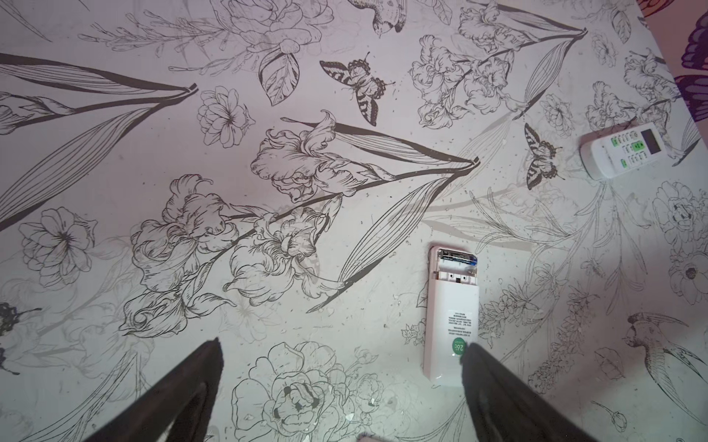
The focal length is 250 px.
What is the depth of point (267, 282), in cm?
24.4
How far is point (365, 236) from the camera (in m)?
0.27
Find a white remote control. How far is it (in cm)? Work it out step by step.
Location: (623, 151)
Edge pixels: (615, 133), (629, 170)
Span in the image = √((629 − 615)² + (170 − 133)²) = 40 px
Physical span ≈ 5.3 cm
Distance from the camera = focal length × physical span / span in the image = 250 × 5.3 / 40 = 33.1 cm
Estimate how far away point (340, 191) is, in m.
0.28
